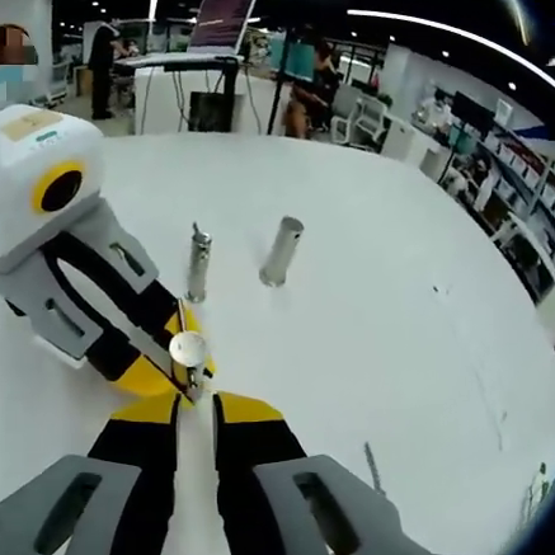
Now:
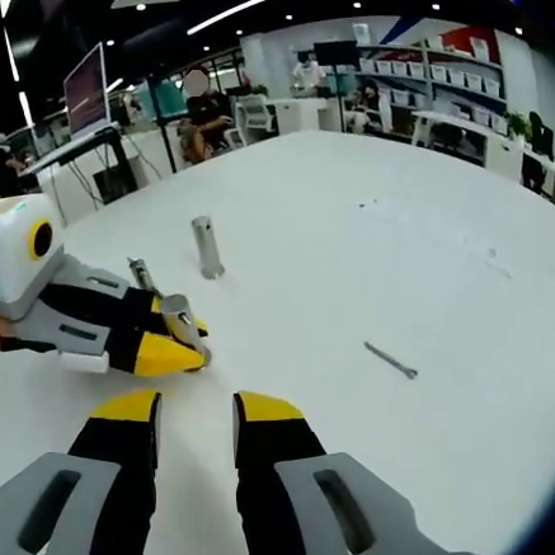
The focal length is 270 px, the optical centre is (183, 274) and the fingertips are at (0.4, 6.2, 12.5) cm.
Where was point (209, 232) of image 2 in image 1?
[294, 240]
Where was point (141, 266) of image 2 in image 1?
[206, 245]
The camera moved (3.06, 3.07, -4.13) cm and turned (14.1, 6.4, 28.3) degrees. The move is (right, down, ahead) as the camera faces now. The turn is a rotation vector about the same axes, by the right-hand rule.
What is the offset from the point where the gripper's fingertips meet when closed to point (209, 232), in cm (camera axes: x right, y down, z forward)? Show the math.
Same point in image 1: (294, 240)
Lens distortion: too large to triangulate
Depth ≈ 25.8 cm
Right of the camera = (x − centre x) × depth / focal length = (209 − 183) × 25.8 / 270 = 2.5 cm
Down from the camera = (y − centre y) × depth / focal length = (232 − 274) × 25.8 / 270 = -4.0 cm
From the fingertips = (right, down, depth) − fingertips = (2.5, -4.0, 25.8) − (0.4, 6.2, 12.5) = (2.1, -10.2, 13.3) cm
If I closed now, would that point be between the fingertips? no
